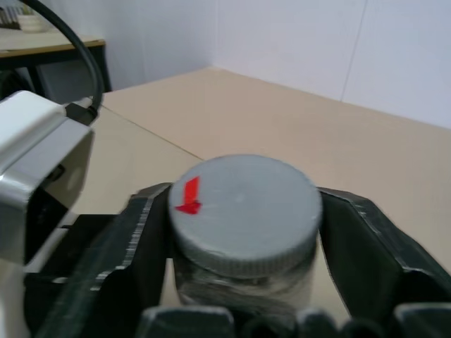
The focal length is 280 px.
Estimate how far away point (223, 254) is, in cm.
7.0
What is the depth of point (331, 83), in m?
0.624
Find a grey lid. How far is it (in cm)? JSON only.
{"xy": [252, 229], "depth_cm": 7.6}
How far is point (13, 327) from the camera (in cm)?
10.1
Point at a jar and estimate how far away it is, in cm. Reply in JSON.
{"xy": [244, 211], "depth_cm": 8.1}
